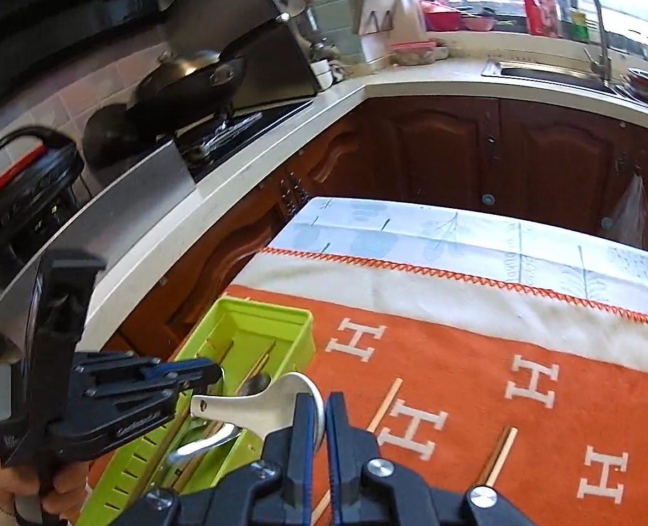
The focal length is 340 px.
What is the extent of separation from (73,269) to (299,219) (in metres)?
0.415

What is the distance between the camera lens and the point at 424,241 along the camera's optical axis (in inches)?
16.27

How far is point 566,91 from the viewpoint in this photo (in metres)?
0.552

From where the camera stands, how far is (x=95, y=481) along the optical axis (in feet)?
0.803

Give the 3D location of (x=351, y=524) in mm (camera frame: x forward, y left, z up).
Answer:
(59, -7, -58)

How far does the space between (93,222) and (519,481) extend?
0.519m

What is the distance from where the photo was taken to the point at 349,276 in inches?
15.33

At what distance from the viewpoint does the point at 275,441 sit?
8.7cm

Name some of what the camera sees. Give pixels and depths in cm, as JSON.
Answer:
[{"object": "sink", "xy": [552, 74], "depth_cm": 75.0}, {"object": "tray", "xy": [261, 314], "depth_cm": 33.2}, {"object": "white ceramic spoon", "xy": [257, 407], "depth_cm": 15.8}]

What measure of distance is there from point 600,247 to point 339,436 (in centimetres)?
43.7

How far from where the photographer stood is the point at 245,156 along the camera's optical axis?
548mm

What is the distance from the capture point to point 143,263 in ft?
1.218

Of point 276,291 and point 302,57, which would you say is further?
point 302,57

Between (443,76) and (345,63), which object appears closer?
(443,76)

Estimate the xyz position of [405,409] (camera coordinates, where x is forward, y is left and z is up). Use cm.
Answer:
(25.0, -6.8, -11.8)

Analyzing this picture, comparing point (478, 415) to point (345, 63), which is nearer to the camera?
point (478, 415)

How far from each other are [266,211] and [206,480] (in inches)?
17.72

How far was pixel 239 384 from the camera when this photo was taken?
1.007ft
